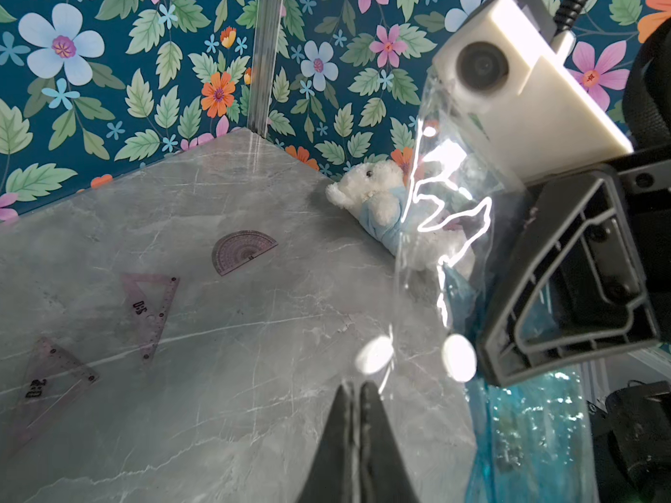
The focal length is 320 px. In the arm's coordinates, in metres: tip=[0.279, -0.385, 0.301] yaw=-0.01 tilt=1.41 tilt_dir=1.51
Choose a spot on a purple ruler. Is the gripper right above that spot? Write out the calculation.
Purple ruler: pixel (147, 311)
Spot straight below the gripper: below the image
Gap right in the image ~ -0.183 m
Gap up in the image ~ 0.198 m
Image right, in the arm's axes = (cos(yaw), sin(yaw)) = (cos(-0.01), sin(-0.01)) = (1.000, -0.010)
Image up, in the arm's axes = (-sin(yaw), cos(yaw)) = (0.010, 1.000)
Move = gap right * image right + gap up * image up = -0.183 * (1.000, -0.010) + 0.198 * (0.010, 1.000) = (-0.181, 0.200) m
Target = tip + move = (0.279, -0.385) + (-0.181, 0.200) = (0.098, -0.185) m
Length of the move = sqrt((-0.181)**2 + 0.200**2) = 0.270 m
Lined up (within 0.02 m)? 0.270 >= 0.02, so no
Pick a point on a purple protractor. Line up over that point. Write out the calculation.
Purple protractor: pixel (240, 246)
Spot straight below the gripper: below the image
Gap right in the image ~ -0.113 m
Gap up in the image ~ 0.323 m
Image right, in the arm's axes = (cos(yaw), sin(yaw)) = (cos(-0.01), sin(-0.01)) = (1.000, -0.010)
Image up, in the arm's axes = (-sin(yaw), cos(yaw)) = (0.010, 1.000)
Move = gap right * image right + gap up * image up = -0.113 * (1.000, -0.010) + 0.323 * (0.010, 1.000) = (-0.110, 0.324) m
Target = tip + move = (0.279, -0.385) + (-0.110, 0.324) = (0.169, -0.061) m
Length of the move = sqrt((-0.110)**2 + 0.324**2) = 0.342 m
Already lined up (within 0.02 m)? 0.342 >= 0.02, so no
